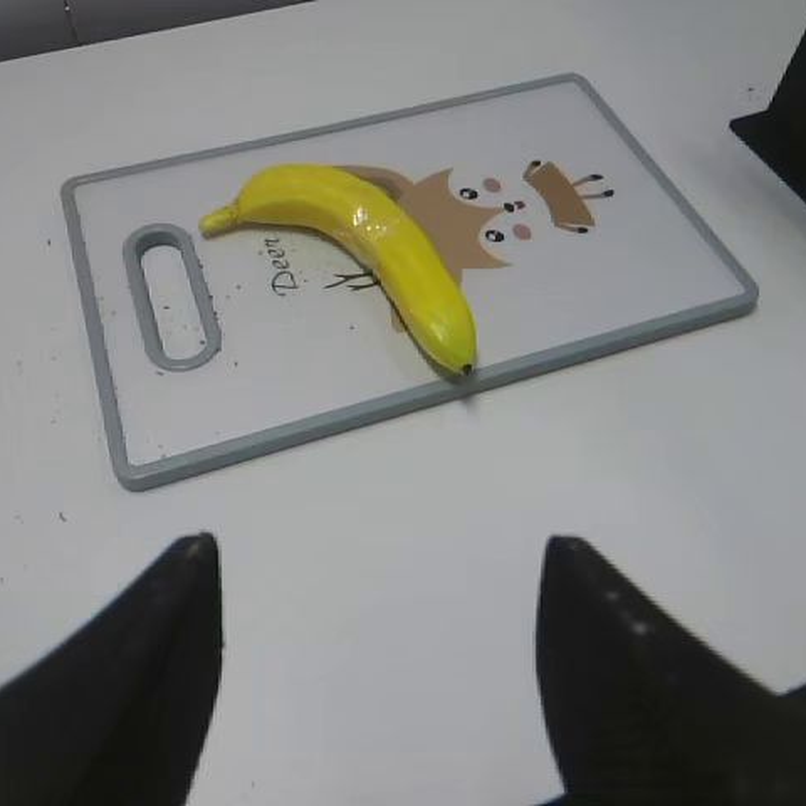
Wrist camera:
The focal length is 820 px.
- From where this photo was taken, how far away is the cutting board in centimeters? Digits only.
= 43.3
- Tell me the distance from the viewpoint to the banana. [centimeters] Digits only.
= 45.5
- What's the overall length of the cutting board in centimeters? Digits only.
= 35.3
